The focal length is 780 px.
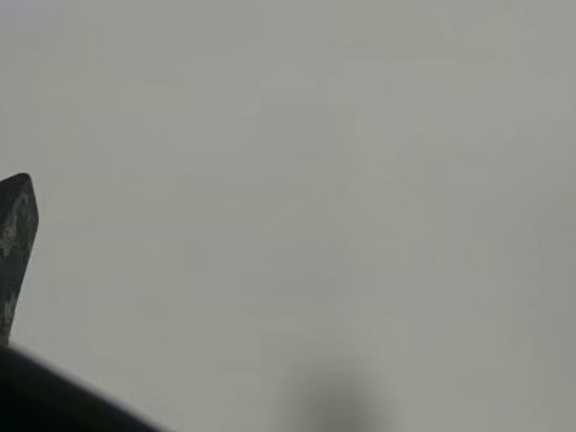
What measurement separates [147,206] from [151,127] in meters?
0.041

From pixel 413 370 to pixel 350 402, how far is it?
0.019m

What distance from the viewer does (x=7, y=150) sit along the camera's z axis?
27.3 cm

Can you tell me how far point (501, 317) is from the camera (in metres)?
0.216

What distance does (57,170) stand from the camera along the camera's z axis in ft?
0.869

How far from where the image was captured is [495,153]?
0.265 meters

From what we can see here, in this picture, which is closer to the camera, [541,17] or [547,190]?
[547,190]

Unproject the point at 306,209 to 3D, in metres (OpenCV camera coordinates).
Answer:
(0.006, -0.002, 0.248)

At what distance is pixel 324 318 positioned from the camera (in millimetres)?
217

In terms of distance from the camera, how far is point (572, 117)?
0.277 metres

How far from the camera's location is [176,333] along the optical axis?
0.215 metres

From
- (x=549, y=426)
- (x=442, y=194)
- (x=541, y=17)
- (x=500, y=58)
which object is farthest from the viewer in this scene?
(x=541, y=17)

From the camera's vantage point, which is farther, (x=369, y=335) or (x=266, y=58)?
(x=266, y=58)

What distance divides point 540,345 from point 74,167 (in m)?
0.160

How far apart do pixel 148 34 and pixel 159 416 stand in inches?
7.15

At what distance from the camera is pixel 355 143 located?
0.270 meters

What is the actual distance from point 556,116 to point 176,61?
0.145 meters

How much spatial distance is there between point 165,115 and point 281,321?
104mm

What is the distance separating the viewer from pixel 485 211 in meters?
0.245

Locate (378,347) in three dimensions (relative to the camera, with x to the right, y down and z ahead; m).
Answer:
(0.024, 0.035, 0.210)

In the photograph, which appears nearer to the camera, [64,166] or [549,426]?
[549,426]

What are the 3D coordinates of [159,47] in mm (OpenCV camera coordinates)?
(-53, -69, 318)

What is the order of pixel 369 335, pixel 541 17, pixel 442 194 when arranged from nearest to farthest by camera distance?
pixel 369 335 < pixel 442 194 < pixel 541 17
